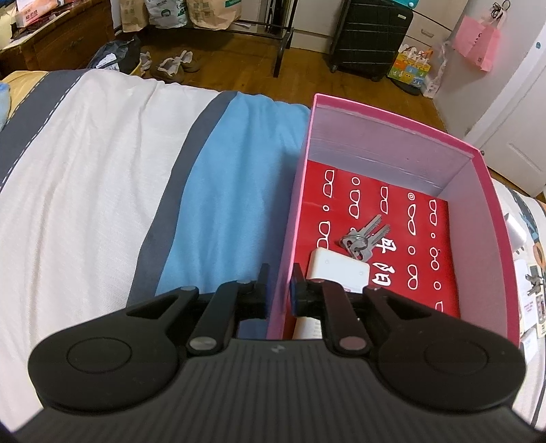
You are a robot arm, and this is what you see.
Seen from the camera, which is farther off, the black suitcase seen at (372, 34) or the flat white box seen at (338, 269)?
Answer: The black suitcase
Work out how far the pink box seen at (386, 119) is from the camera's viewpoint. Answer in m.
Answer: 0.217m
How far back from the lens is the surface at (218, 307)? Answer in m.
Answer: 0.080m
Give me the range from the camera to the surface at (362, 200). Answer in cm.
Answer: 25.4cm
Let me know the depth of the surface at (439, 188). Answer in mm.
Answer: 274mm
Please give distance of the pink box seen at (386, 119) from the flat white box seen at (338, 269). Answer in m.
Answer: 0.147m
